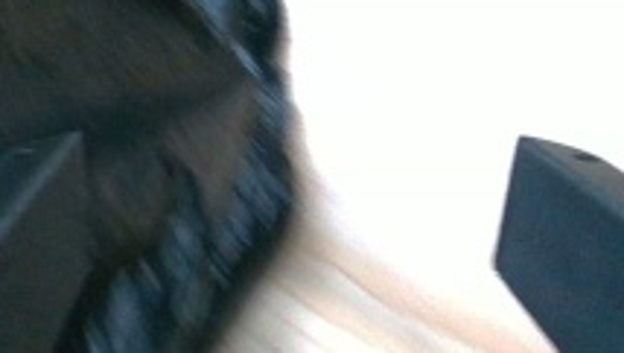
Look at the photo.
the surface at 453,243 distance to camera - 181 millimetres.
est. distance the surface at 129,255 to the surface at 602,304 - 108 millimetres.
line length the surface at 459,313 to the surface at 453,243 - 19 millimetres.
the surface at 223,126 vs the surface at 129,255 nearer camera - The surface at 129,255.
